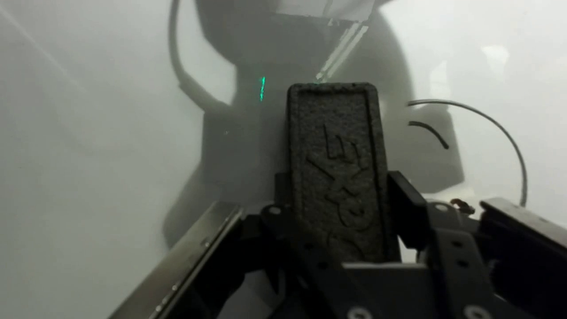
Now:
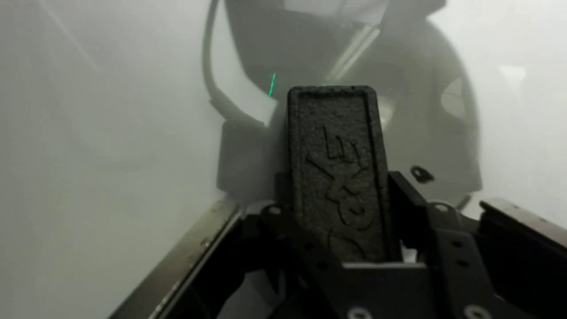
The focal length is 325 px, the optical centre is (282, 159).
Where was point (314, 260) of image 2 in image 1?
on the gripper
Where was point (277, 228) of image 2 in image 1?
on the gripper
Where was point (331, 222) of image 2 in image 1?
moved
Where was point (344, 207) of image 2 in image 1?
moved
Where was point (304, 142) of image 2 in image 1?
moved
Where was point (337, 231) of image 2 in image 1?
moved
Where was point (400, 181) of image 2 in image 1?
on the gripper
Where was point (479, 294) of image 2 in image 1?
on the gripper
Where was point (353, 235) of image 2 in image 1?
moved
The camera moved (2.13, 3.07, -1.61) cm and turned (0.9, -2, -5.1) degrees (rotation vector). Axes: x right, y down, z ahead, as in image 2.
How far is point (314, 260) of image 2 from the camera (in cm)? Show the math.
Match in image 1: it moves with the camera, so can't triangulate
Depth: about 8.9 cm
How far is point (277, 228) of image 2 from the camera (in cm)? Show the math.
Match in image 1: it moves with the camera, so can't triangulate
Depth: about 10.8 cm
